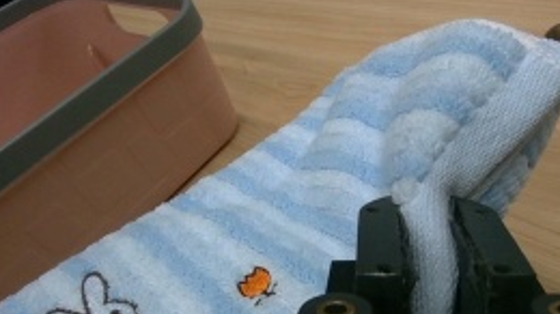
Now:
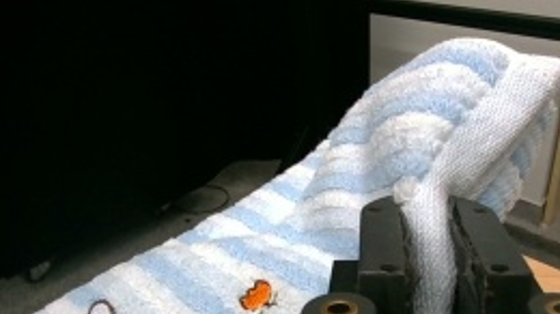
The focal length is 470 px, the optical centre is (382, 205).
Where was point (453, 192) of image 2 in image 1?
moved
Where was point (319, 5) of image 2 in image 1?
out of view
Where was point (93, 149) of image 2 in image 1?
hidden
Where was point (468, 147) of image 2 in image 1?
moved
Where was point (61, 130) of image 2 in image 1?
out of view
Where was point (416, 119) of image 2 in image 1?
moved
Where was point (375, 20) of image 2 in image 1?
out of view
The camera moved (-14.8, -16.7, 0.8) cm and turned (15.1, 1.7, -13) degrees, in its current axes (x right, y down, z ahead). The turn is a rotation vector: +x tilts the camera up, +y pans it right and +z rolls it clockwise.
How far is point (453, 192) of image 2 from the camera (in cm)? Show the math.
Match in image 1: it moved, so can't triangulate
Depth ≈ 12.1 cm
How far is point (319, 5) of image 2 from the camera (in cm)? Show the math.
Match in image 1: out of view, so can't triangulate
Depth ≈ 142.4 cm
